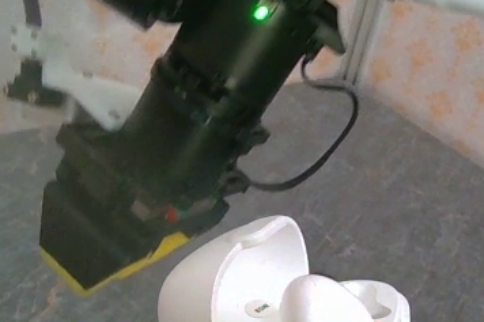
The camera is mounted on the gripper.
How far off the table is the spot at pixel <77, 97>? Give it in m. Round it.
0.24

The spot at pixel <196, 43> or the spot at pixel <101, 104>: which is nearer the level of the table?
spot at pixel <101, 104>

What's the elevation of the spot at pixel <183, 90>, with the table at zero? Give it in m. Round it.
0.27

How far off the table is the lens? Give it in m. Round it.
0.39

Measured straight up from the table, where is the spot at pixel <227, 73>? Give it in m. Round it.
0.28

